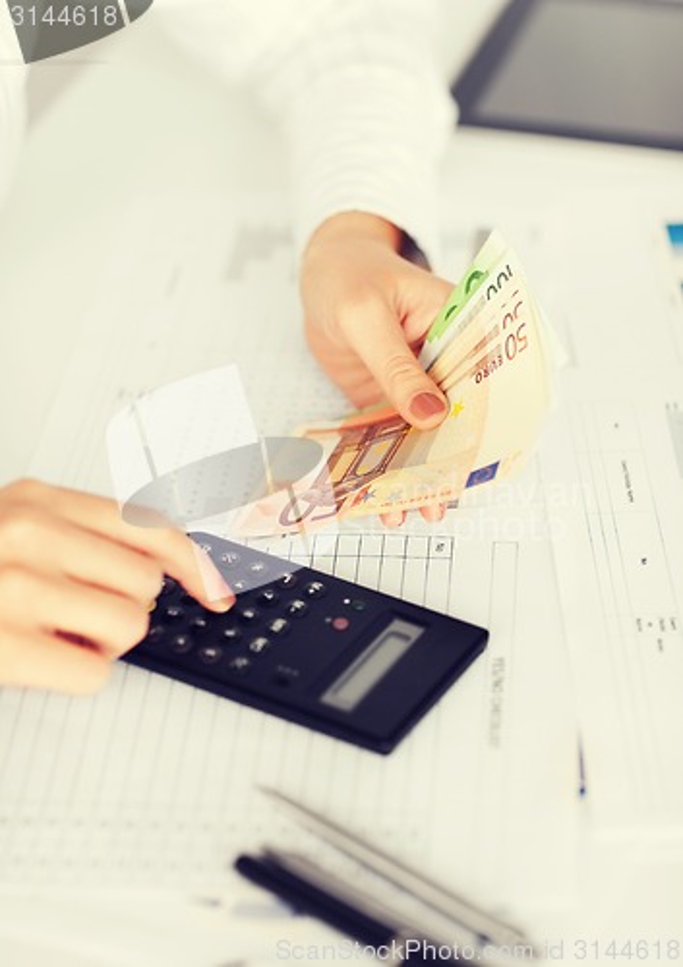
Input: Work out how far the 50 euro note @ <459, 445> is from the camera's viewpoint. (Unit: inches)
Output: around 26.3 in
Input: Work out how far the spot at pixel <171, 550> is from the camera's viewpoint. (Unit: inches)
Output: around 24.2 in
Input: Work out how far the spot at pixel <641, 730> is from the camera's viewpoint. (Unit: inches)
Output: around 23.2 in
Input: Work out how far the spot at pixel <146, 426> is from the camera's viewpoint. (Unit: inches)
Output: around 28.6 in
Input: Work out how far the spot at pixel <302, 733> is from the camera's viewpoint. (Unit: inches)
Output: around 23.4 in
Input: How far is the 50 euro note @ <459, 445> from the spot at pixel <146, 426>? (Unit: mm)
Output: around 134 mm
